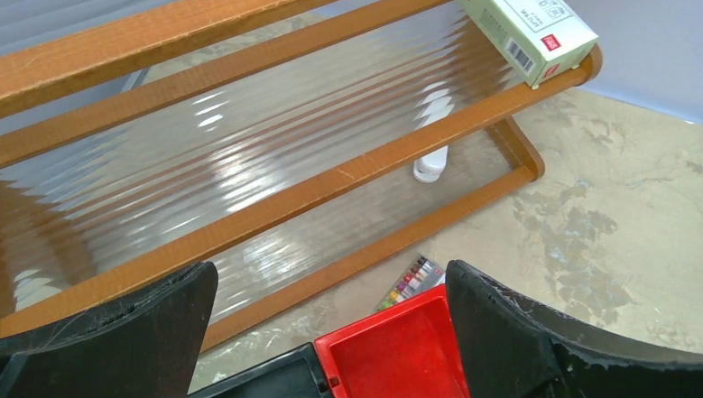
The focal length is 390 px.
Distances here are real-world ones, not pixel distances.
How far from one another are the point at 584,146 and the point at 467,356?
468 mm

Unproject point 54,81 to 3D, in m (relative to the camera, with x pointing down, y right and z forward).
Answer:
(-0.042, -0.107, 0.138)

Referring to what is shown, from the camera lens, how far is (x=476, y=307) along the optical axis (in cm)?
11.5

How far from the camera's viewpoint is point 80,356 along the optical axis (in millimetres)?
72

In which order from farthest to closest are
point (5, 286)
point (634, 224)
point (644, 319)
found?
point (634, 224)
point (644, 319)
point (5, 286)

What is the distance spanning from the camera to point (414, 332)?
386 millimetres

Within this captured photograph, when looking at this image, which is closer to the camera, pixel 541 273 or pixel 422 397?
pixel 422 397

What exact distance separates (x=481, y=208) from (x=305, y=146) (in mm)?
213

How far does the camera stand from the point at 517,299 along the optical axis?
10.1 centimetres

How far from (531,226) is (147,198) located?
434 mm

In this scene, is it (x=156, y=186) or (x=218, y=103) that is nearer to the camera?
(x=156, y=186)

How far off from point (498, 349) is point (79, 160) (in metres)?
0.481

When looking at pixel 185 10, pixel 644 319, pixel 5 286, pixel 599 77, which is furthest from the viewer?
pixel 599 77

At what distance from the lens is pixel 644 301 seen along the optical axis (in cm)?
42.9

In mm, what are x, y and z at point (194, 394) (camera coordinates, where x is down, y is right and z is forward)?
(149, -120, 290)

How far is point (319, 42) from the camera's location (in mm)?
325

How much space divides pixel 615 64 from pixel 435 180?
285 millimetres

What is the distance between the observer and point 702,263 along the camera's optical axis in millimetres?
450

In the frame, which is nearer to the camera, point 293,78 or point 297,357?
point 297,357

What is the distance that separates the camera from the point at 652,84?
49.7cm

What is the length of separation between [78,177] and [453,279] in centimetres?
43.8

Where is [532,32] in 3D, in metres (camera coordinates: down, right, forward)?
(-0.129, 0.140, 0.300)

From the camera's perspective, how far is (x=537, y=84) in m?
0.318
